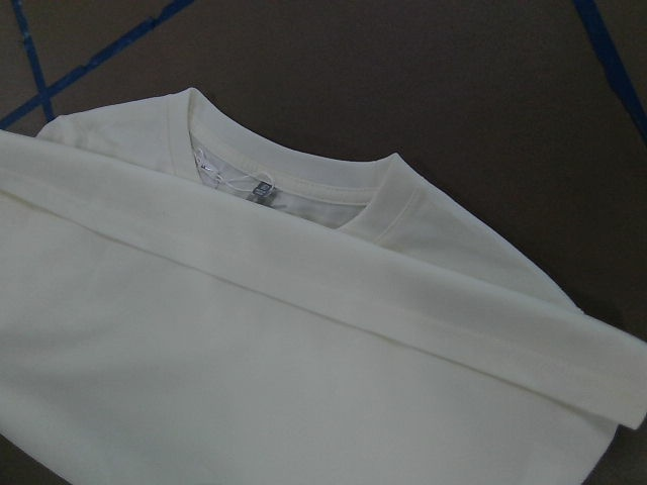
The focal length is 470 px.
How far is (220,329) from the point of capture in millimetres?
322

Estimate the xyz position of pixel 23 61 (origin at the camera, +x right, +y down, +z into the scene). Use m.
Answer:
(-0.266, -0.159, 0.411)

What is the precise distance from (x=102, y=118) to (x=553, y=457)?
39.1 cm

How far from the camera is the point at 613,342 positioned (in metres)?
0.231

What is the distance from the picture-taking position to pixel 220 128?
34.0 centimetres

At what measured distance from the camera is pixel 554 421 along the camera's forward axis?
10.01 inches

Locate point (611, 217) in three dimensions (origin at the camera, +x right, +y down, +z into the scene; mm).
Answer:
(157, -13, 255)

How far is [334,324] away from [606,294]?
0.157m

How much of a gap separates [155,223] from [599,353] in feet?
0.966

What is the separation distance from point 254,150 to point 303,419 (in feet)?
0.605

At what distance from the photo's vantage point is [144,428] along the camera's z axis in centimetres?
33.3

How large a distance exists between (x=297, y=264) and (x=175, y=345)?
0.109 m

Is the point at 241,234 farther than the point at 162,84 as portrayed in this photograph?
No

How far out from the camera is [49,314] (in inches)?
14.57

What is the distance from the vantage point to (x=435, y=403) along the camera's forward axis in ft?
0.890

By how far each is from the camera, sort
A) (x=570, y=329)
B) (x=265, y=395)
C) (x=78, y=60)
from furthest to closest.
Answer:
(x=78, y=60) > (x=265, y=395) > (x=570, y=329)

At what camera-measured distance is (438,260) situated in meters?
0.284

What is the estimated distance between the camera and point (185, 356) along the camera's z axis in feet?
1.068

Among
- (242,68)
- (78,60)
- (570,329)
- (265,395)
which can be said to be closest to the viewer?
(570,329)

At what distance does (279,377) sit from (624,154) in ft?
0.789

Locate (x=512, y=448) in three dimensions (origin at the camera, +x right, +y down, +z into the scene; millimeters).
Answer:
(103, 114, 258)

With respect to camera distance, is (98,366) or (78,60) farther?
(78,60)
